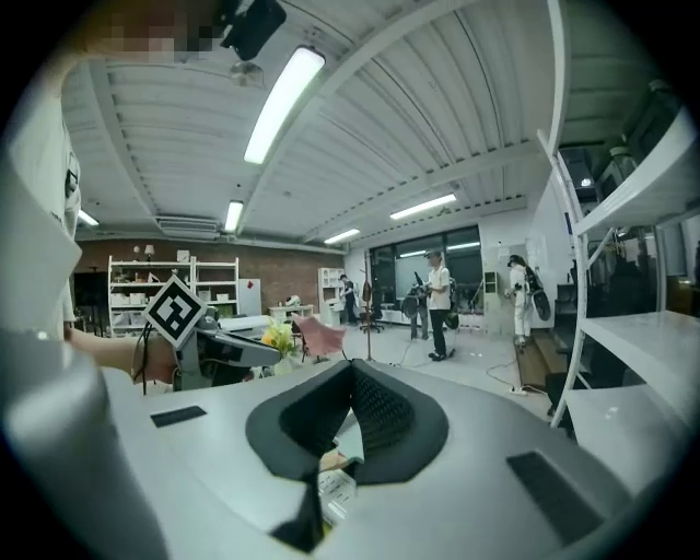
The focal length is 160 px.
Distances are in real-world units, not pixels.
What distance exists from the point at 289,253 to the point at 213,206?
2518 millimetres

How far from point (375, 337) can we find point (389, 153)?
348.3cm

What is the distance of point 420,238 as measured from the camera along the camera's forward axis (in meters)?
4.478

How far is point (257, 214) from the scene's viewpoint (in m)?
3.183

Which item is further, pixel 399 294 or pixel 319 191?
pixel 399 294

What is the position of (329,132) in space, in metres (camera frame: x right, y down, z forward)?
(-0.229, -1.602, 1.446)

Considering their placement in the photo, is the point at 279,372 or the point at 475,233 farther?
the point at 475,233

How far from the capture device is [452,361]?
6.953 feet

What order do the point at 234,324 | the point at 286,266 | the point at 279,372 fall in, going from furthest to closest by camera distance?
the point at 286,266 → the point at 234,324 → the point at 279,372

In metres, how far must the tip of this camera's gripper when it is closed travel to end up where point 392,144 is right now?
2.334

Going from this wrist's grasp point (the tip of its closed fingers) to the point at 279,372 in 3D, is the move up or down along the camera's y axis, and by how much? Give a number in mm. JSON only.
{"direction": "down", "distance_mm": 297}

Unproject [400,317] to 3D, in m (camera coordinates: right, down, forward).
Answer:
(1.422, 1.081, 4.529)

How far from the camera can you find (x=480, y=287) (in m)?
3.210

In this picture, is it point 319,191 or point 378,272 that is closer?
point 319,191

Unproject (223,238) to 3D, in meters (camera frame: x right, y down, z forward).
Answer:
(-3.119, -1.002, 3.419)

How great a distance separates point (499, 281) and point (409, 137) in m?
2.949

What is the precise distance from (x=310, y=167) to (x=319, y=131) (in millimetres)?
649

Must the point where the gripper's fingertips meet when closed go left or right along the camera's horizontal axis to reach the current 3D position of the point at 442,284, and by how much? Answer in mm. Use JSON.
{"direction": "right", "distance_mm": 1335}

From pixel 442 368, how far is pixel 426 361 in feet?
0.983

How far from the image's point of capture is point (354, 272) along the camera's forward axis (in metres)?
5.477

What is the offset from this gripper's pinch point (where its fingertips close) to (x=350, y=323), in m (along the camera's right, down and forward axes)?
(-0.001, 1.255, 4.768)

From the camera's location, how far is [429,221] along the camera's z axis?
13.078ft

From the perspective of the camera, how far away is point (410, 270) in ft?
15.456

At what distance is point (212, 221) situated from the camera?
2.808 m

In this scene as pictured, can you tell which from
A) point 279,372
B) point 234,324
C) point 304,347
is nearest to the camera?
point 279,372

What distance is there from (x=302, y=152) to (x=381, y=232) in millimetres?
3662

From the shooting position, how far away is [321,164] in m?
1.972
